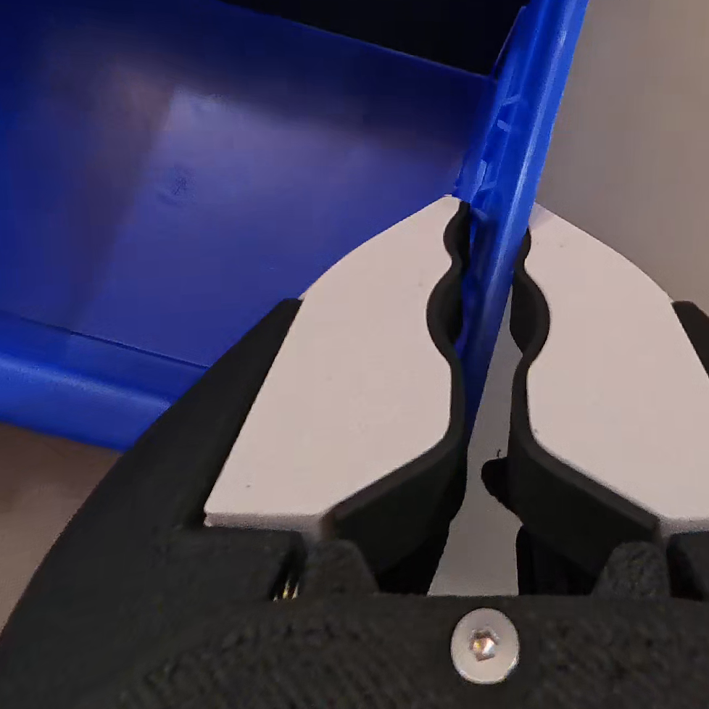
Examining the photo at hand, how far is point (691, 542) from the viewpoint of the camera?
0.060 metres

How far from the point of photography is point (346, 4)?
6.94 inches

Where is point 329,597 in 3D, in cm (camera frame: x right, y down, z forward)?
(-0.1, 2.3, 6.4)

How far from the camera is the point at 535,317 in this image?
93 millimetres

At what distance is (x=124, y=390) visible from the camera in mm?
150

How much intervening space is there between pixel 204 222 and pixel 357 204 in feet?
0.163

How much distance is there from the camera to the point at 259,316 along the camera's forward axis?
0.673ft

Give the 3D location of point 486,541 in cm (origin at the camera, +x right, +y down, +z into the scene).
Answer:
(4.7, 6.1, 20.8)

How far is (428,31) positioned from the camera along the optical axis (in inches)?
6.84

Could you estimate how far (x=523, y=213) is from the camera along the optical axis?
107 mm

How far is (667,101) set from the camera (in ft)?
0.657

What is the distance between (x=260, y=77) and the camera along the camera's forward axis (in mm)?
202

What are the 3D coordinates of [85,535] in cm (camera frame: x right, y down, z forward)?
(-2.7, 1.8, 7.6)
